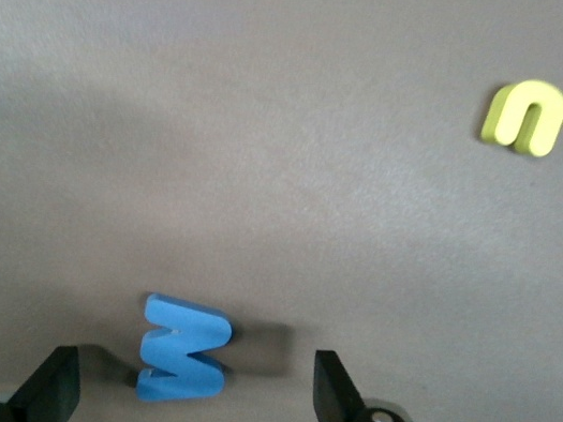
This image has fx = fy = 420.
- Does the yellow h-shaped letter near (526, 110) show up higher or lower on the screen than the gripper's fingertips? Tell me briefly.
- The yellow h-shaped letter near (526, 110) is higher in the photo.
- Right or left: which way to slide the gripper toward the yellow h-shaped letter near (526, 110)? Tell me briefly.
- Right, as far as I can tell.
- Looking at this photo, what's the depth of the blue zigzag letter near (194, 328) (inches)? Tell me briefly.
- Roughly 5.8 inches from the viewpoint.
